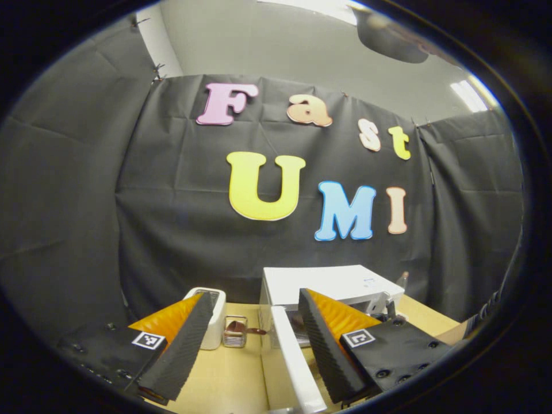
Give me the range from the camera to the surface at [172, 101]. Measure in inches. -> 27.8 in
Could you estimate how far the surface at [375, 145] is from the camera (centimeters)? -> 97.6 cm
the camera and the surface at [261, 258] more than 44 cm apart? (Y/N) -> Y
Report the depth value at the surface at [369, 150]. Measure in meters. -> 0.957 m
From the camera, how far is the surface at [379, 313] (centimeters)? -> 42.0 cm
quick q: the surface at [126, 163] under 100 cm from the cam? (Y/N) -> Y
